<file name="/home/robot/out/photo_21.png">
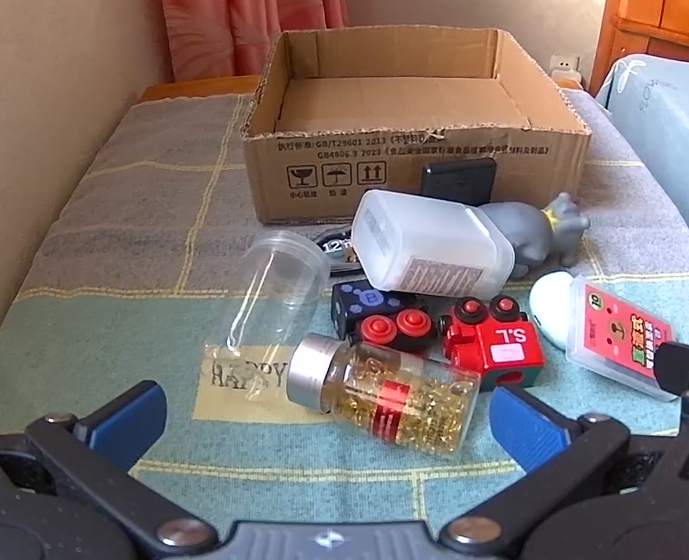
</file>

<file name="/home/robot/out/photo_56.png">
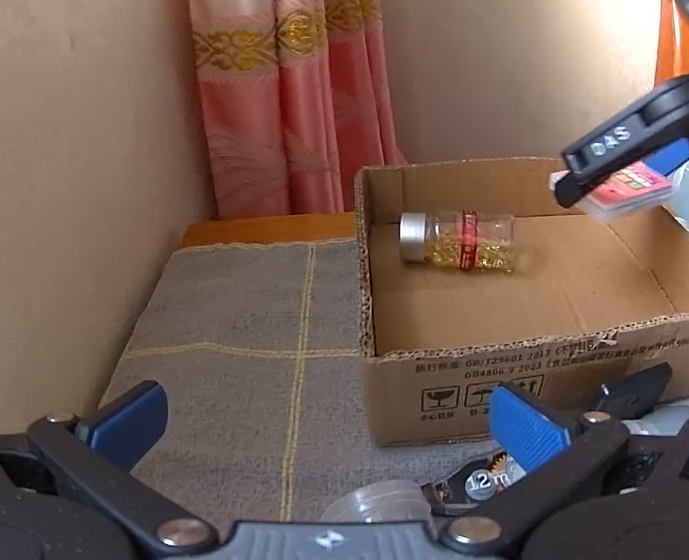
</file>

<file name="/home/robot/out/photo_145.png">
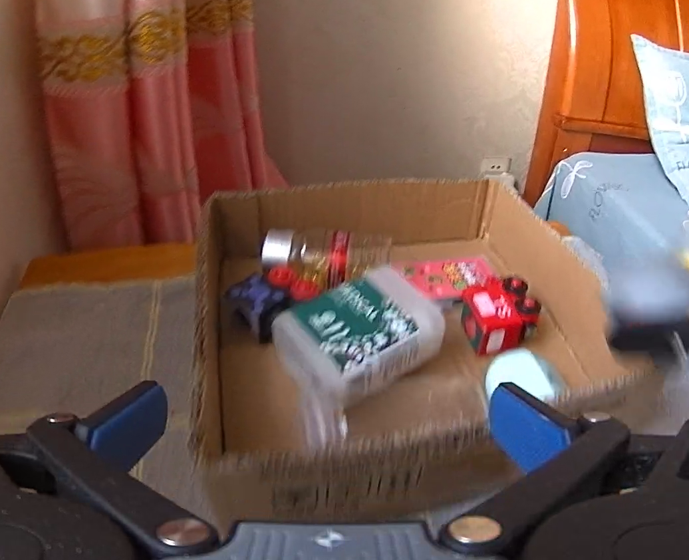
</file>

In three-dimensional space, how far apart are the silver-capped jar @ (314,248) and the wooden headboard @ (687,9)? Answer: about 125.0 centimeters
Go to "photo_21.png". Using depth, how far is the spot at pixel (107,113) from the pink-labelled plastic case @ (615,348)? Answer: about 54.0 centimeters
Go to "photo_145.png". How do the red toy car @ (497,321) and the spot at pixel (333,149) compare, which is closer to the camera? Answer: the red toy car @ (497,321)
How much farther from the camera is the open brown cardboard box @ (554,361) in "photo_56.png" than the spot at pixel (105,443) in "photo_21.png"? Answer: 14.9 centimeters
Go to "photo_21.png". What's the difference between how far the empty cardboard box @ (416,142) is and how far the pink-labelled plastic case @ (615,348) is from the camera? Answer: about 6.9 centimeters
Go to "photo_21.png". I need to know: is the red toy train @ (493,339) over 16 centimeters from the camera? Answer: yep
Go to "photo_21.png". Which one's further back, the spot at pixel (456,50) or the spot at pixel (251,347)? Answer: the spot at pixel (456,50)
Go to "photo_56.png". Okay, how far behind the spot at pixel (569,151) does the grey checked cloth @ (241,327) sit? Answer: about 14.0 centimeters
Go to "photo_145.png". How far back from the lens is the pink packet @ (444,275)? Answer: about 38.2 centimeters
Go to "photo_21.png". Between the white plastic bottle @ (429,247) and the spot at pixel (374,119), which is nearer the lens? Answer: the white plastic bottle @ (429,247)
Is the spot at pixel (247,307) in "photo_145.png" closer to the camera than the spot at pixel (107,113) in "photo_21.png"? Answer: yep
